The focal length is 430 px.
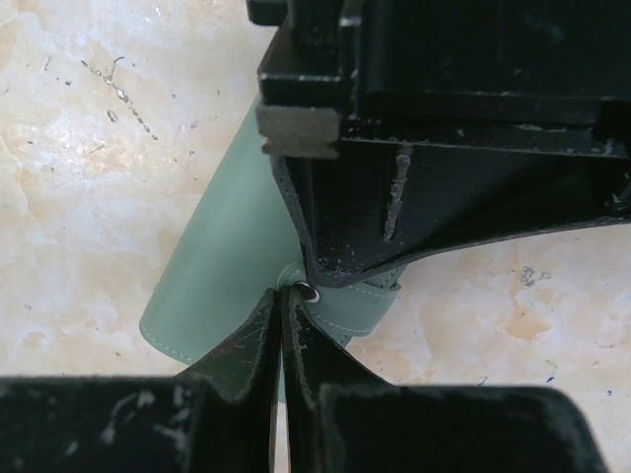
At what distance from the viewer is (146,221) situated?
0.507 ft

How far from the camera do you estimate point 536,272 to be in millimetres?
183

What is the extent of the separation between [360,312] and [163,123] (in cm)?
9.5

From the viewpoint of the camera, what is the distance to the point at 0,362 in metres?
0.171

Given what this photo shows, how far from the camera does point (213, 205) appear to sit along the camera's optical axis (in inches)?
5.84

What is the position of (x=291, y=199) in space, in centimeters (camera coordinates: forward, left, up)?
(9.1, 0.5, 0.8)

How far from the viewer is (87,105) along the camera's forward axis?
5.37 inches

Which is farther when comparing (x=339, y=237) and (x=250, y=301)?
(x=250, y=301)

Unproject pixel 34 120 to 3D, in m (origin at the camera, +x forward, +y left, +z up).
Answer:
(0.136, 0.094, 0.039)

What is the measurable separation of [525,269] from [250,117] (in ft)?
0.419

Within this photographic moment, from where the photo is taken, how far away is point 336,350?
0.091m

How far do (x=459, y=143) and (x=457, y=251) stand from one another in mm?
118

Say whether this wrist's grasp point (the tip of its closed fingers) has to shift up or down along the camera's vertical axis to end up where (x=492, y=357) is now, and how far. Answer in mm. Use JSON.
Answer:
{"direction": "down", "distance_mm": 34}

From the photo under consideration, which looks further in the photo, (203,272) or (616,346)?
(616,346)

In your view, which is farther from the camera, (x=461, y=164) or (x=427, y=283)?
(x=427, y=283)

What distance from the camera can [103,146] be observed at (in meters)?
0.142

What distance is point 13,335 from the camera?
167mm

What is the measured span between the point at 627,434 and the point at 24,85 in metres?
0.317

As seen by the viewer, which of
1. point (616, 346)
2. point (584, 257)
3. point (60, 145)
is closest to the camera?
point (60, 145)

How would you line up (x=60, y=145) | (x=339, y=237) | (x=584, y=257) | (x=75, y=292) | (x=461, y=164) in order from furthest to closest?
(x=584, y=257) → (x=75, y=292) → (x=60, y=145) → (x=339, y=237) → (x=461, y=164)

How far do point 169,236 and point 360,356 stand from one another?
0.097m

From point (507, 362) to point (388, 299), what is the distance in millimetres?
86

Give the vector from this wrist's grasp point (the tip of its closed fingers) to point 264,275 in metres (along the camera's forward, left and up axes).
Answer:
(0.002, 0.006, 0.008)

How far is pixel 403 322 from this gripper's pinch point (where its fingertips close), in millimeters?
64

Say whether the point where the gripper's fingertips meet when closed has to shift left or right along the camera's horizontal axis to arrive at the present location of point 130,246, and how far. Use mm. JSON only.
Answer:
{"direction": "left", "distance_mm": 58}

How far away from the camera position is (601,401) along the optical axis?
0.719 ft

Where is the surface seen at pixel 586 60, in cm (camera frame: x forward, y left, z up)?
(4.2, -2.6, 1.7)
